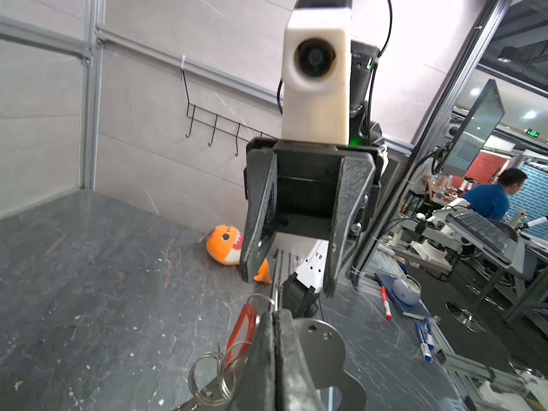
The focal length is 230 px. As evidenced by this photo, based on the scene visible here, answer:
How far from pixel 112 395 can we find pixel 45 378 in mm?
101

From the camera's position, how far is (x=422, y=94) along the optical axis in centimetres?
64.9

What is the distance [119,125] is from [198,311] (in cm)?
63.9

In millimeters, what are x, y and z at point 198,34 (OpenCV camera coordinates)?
(-221, -468, 653)

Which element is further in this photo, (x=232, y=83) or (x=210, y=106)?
(x=210, y=106)

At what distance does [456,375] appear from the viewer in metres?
0.64

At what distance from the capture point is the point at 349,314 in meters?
0.71

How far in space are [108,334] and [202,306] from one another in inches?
7.19

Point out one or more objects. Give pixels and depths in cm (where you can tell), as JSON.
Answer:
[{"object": "orange plush shark", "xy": [224, 245], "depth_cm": 66.8}, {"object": "rings", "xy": [211, 378]}, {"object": "flat grey tag", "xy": [318, 347]}, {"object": "red key", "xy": [241, 329]}]

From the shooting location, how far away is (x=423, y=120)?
0.67 meters

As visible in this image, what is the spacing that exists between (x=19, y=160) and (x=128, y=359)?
0.58m

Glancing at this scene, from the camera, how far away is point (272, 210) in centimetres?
17.1

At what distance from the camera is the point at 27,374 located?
366 millimetres

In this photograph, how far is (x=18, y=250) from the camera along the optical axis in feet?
1.73

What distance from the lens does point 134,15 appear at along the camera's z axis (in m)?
0.65

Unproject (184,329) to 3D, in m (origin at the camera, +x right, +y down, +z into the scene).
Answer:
(-0.192, 0.246, 0.505)

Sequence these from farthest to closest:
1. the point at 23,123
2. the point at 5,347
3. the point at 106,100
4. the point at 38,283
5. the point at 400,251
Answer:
the point at 400,251, the point at 106,100, the point at 23,123, the point at 38,283, the point at 5,347

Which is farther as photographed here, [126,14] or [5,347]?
[126,14]
